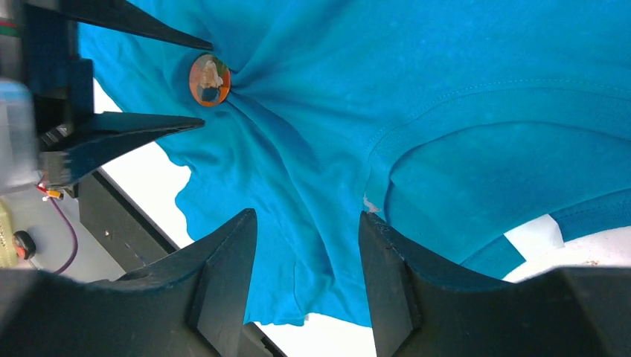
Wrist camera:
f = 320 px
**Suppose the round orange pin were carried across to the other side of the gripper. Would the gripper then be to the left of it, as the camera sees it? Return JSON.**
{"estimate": "yes"}

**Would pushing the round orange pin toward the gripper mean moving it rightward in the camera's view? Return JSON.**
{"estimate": "yes"}

